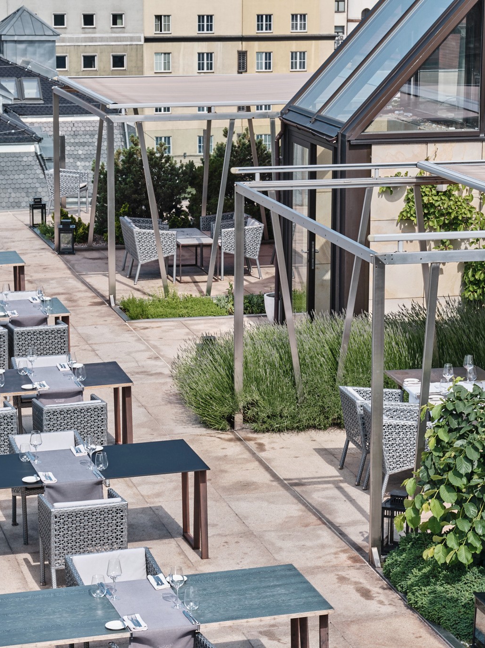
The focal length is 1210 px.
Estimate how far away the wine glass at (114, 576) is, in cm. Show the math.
Opposite edges: (114, 557), (114, 599)
Actual size ≈ 24.8 cm
Size in the image = 599 − 557 = 42 px
Depth = focal length × actual size ÷ size in the image = 1210 × 24.8 ÷ 42 = 714.5 cm
